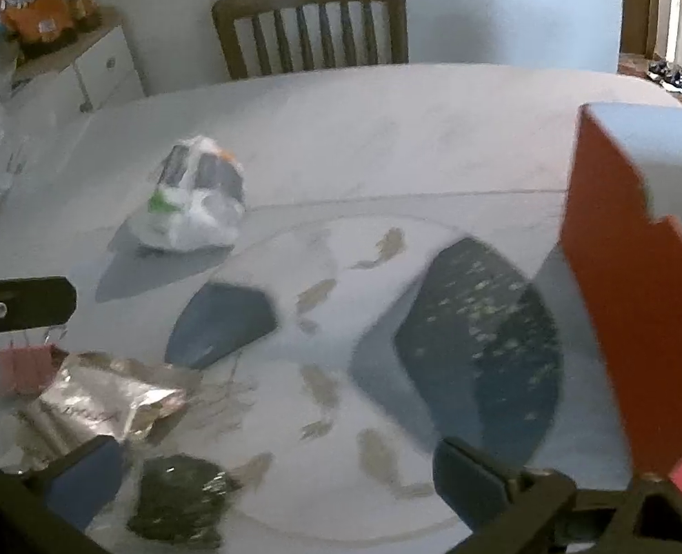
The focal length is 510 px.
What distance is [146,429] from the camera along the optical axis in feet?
0.84

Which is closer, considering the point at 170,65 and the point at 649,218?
the point at 649,218

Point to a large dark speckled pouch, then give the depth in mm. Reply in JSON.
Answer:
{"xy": [485, 348], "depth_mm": 295}

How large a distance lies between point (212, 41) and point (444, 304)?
1.14 m

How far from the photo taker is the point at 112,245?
1.349 ft

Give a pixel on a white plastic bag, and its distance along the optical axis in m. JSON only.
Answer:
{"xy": [195, 203], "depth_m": 0.367}

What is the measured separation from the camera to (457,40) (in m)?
1.19

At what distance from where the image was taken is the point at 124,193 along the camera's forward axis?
0.47m

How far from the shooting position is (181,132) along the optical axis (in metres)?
0.55

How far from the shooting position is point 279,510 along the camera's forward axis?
0.764ft

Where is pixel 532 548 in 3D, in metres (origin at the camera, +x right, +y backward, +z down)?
(0.030, -0.065, 0.039)

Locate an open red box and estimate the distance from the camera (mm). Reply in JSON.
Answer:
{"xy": [650, 320], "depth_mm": 220}

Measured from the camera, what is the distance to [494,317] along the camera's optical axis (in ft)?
1.02

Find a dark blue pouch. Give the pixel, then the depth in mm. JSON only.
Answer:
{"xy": [223, 323], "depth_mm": 329}

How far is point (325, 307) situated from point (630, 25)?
3.20 metres

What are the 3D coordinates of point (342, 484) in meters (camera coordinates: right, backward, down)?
(0.002, -0.241, 0.102)

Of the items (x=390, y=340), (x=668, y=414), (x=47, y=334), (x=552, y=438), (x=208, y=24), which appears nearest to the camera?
(x=668, y=414)

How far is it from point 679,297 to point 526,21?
1203mm

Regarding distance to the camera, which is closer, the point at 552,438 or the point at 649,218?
the point at 649,218

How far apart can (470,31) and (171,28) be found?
75.6 cm

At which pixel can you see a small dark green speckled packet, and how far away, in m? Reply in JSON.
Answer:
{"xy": [181, 506], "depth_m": 0.209}

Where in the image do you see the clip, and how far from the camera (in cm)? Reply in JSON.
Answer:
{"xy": [23, 365], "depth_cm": 29.3}

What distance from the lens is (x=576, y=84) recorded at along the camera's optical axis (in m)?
0.56
